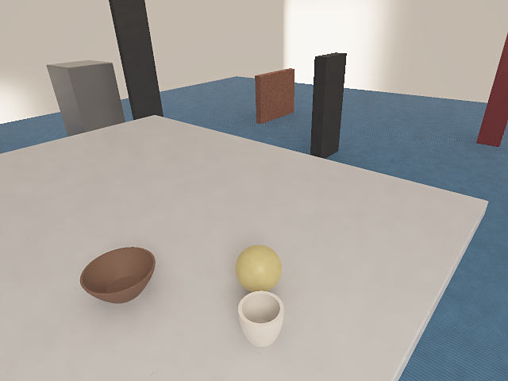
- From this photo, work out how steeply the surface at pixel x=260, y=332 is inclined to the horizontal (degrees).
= 86
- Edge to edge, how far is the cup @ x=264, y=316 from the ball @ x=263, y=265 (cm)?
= 2.0
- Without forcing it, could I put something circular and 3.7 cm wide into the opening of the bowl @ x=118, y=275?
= Yes
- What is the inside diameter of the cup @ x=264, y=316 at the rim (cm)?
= 3.9
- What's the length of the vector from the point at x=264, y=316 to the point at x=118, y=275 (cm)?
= 20.6
